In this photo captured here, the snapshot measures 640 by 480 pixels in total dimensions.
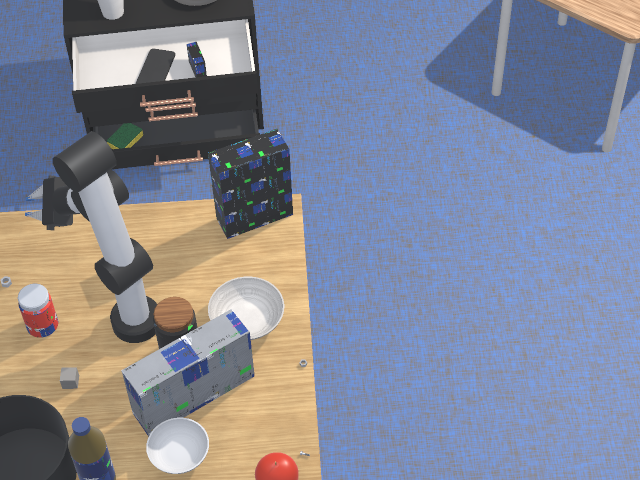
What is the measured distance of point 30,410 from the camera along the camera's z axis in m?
2.404

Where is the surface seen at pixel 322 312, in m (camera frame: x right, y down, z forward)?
(0.007, 0.192, 3.501)

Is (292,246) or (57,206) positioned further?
(292,246)

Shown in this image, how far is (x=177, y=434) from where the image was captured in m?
2.438

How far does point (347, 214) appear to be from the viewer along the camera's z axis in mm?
3703

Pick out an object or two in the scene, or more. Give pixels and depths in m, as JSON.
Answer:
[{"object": "cube", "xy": [69, 378], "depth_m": 2.490}, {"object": "box", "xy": [251, 183], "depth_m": 2.622}]

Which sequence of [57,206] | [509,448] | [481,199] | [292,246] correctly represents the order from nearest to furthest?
[57,206], [292,246], [509,448], [481,199]

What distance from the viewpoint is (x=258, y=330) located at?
8.459 ft

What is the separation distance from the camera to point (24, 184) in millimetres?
3794

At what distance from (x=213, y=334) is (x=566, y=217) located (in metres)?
1.575

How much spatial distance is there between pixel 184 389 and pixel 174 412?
0.062 meters

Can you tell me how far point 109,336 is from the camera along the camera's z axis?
8.470 feet

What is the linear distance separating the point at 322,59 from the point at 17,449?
198.4cm

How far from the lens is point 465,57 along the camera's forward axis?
407.3 centimetres

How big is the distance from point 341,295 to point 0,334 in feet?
3.826

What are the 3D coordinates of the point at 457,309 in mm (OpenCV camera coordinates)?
(364, 184, 3498)

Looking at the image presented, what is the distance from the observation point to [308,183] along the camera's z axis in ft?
12.385

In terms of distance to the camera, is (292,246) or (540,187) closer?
(292,246)
